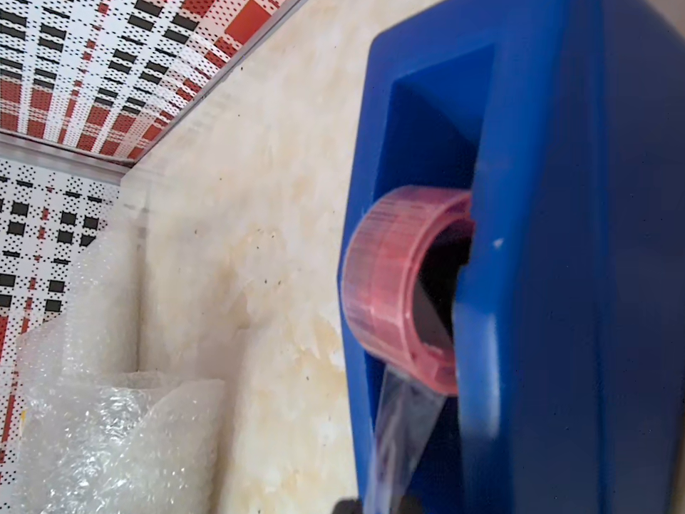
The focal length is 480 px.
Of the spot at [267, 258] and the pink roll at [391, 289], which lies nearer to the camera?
the pink roll at [391, 289]

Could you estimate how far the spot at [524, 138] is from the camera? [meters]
It's roughly 0.075 m from the lens.

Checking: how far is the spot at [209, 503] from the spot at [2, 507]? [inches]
That's roughly 26.9 in.

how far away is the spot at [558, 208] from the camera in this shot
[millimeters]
The camera is 77 mm from the spot at [558, 208].

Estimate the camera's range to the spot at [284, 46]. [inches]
Depth: 13.9 in.

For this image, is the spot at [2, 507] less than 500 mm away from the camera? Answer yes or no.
No

